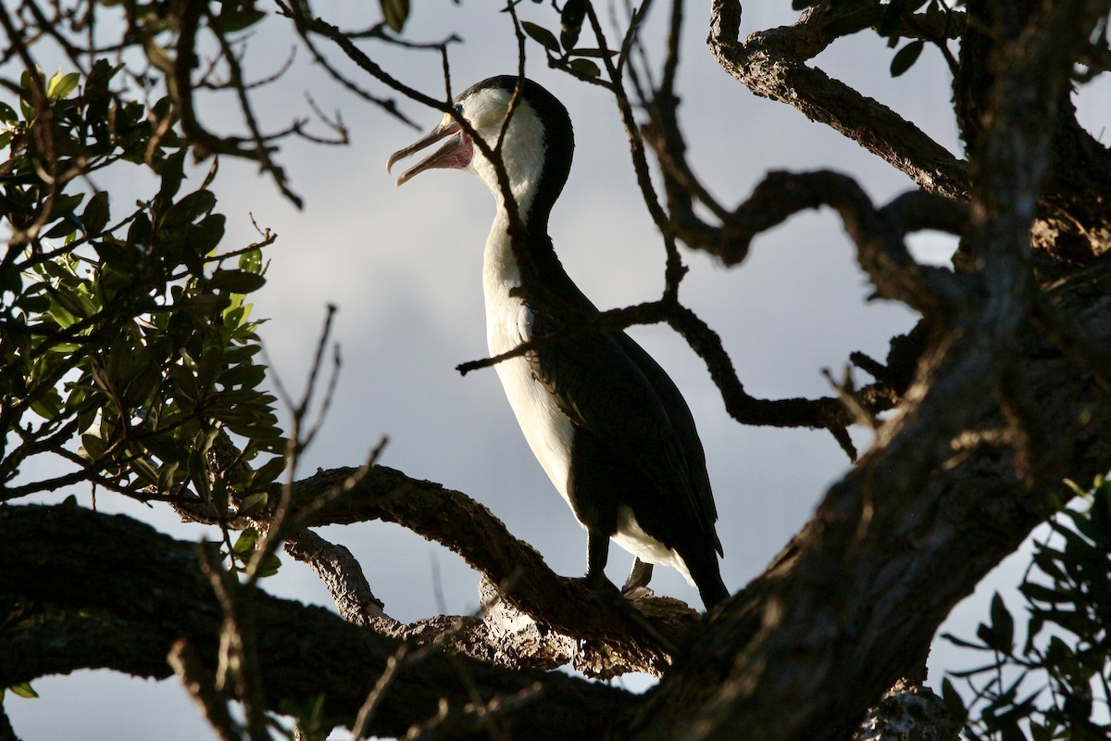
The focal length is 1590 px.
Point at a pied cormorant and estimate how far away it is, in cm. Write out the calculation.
Pixel: (579, 373)
Opposite edges: (468, 89), (707, 605)
Apparent span = √((707 - 468)² + (605 - 89)²) = 569 px
True span ≈ 49.0 cm
Distance from the camera = focal length × true span / apparent span = 1590 × 49.0 / 569 = 136.9 cm
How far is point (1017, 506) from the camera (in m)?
0.878
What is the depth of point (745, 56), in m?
1.396
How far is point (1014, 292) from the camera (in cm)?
77.5
